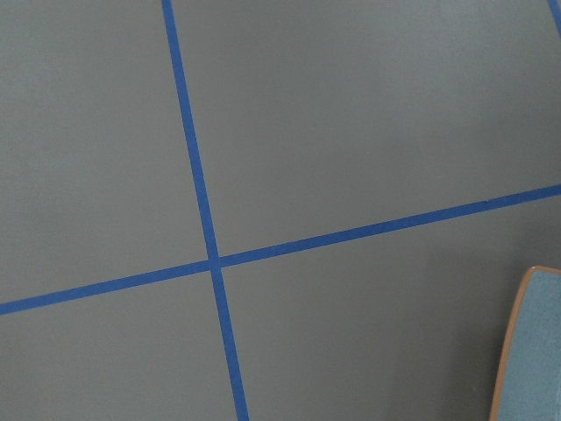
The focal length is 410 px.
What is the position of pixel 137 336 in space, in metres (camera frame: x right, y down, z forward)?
(-0.132, 0.114, 0.375)

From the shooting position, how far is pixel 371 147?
404mm

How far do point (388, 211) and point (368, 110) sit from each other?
0.105 metres

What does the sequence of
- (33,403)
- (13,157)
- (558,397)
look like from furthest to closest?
(13,157) → (33,403) → (558,397)

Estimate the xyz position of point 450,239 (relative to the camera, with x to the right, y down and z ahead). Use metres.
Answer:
(0.163, 0.025, 0.391)

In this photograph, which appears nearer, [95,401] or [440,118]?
[95,401]

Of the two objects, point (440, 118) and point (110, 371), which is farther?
point (440, 118)

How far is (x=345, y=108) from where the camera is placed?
41.0 cm

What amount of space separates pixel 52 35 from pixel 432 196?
0.421 metres

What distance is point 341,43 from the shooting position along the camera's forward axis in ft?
1.381

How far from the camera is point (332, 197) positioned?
39.6 cm

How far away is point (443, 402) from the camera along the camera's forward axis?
36.7cm

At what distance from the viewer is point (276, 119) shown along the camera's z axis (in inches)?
16.06

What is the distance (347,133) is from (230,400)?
10.81 inches

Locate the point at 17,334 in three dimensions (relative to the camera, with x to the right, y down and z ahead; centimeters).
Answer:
(-24.3, 11.3, 37.5)

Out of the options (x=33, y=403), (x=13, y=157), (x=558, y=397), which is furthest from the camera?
(x=13, y=157)

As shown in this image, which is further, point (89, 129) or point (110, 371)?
point (89, 129)

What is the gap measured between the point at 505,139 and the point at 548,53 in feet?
0.351

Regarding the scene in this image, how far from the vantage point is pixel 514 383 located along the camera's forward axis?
12.40 inches

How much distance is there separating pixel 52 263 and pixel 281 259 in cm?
21.8

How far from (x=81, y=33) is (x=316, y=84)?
0.250 meters

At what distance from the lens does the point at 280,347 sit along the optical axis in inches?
14.74

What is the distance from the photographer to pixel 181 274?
1.260 feet
